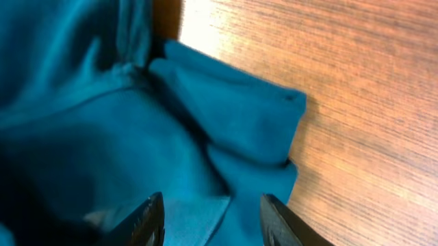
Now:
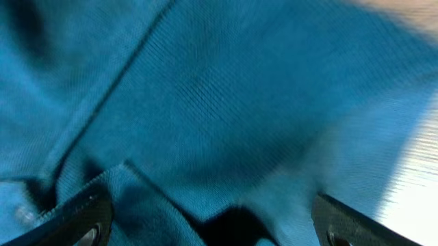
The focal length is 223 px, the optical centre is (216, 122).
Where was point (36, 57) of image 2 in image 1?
out of view
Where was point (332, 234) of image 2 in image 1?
on the gripper
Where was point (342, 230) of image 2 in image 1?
on the gripper
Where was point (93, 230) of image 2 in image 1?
on the gripper
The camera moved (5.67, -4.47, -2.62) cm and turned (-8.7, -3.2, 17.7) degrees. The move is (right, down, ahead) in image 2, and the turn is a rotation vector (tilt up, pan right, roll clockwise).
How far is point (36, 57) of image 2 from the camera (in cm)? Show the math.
Match in image 1: out of view, so can't triangulate
Depth ≈ 14.5 cm
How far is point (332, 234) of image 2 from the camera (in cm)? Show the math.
Match in image 1: it moves with the camera, so can't triangulate
Depth ≈ 8.3 cm
